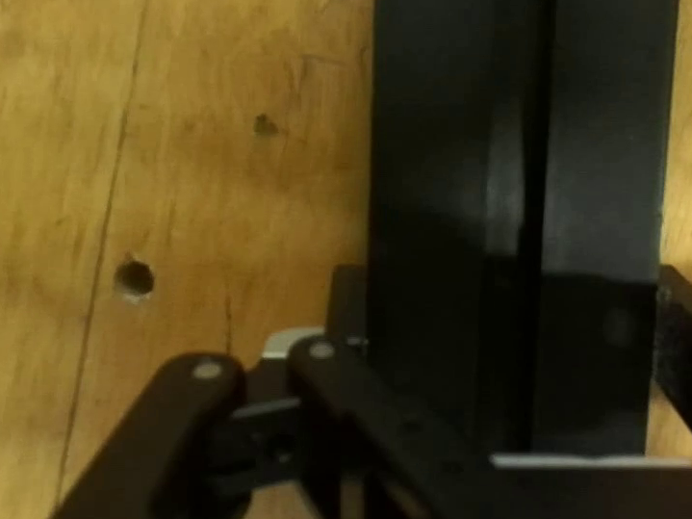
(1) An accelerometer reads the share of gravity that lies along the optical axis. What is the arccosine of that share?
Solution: 10 deg
